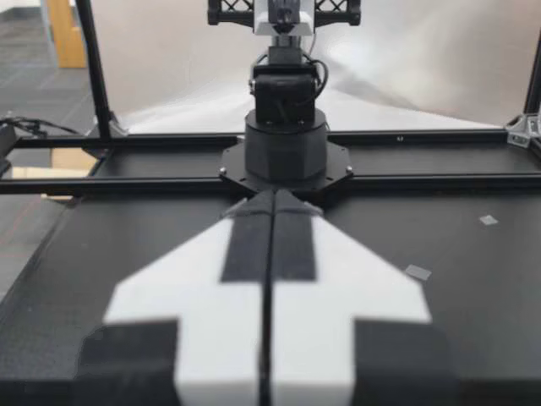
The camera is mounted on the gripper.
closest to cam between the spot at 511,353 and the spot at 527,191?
the spot at 511,353
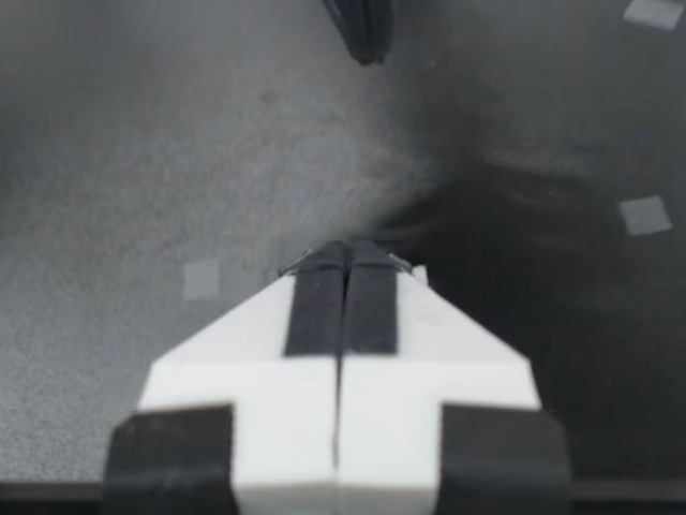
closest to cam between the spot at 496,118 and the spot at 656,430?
the spot at 656,430
